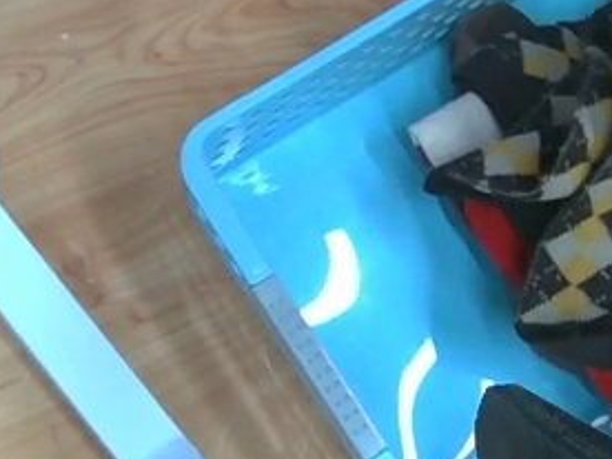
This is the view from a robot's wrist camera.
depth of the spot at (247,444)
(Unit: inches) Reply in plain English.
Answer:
It's about 17.1 in away.
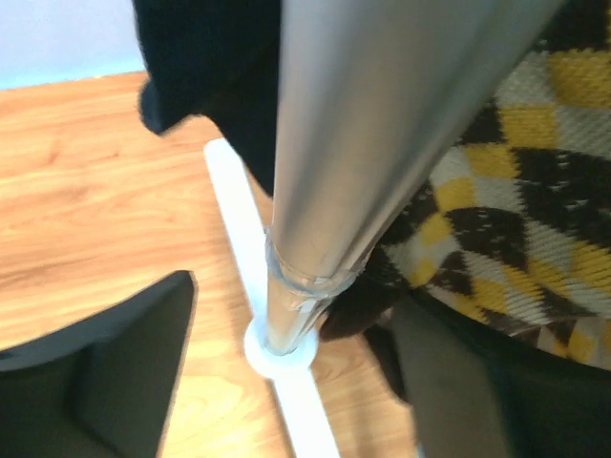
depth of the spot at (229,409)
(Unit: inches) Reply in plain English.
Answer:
It's about 12.7 in away.
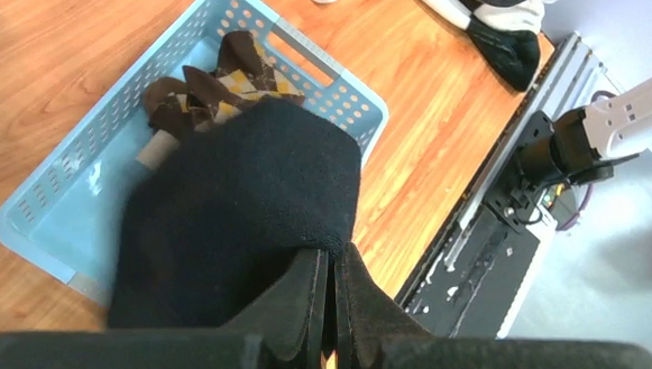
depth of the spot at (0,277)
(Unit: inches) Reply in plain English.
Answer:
It's about 15.1 in away.
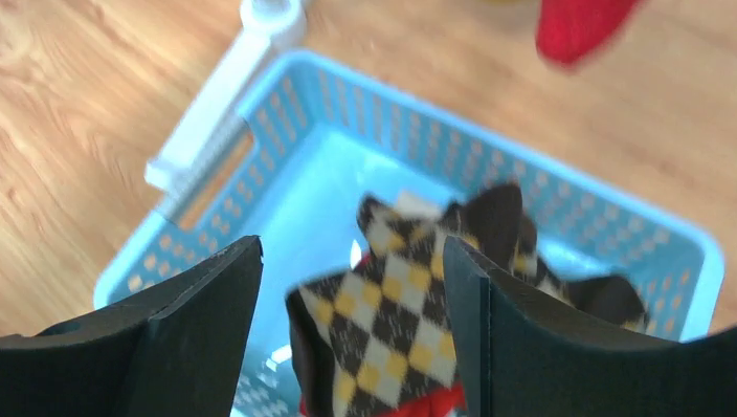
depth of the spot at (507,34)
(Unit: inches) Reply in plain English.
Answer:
It's about 15.9 in away.
